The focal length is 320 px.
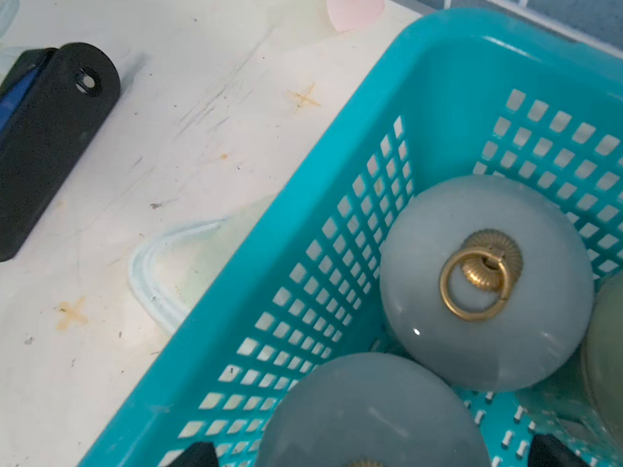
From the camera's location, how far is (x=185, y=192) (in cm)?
26.6

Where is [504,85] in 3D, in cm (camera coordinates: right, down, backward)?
(8.5, -6.0, -13.6)

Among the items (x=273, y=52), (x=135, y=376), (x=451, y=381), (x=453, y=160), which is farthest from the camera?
(x=273, y=52)

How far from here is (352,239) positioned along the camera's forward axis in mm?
149

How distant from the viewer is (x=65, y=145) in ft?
0.91

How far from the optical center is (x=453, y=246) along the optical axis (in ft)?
0.37

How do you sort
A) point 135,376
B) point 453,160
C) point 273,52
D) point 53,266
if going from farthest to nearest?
point 273,52
point 53,266
point 135,376
point 453,160

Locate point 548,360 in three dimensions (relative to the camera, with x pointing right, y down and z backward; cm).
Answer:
(8.2, 4.1, -9.8)

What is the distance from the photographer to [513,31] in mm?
128

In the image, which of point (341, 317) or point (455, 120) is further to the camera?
point (341, 317)

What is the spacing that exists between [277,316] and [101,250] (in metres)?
0.19

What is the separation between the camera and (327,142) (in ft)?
0.41

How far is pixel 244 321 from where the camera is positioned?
0.379 ft

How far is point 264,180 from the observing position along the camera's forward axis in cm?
25.8

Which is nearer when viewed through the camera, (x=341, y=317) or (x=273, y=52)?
(x=341, y=317)

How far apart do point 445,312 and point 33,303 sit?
0.28 m

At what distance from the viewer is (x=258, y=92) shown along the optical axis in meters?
0.29

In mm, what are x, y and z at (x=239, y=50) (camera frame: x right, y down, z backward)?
(-59, -147, -310)

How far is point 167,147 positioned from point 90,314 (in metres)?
0.13

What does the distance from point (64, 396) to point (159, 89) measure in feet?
0.74

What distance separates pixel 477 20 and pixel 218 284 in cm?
14.1

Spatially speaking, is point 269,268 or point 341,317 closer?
point 269,268

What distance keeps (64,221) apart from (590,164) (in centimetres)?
34.2
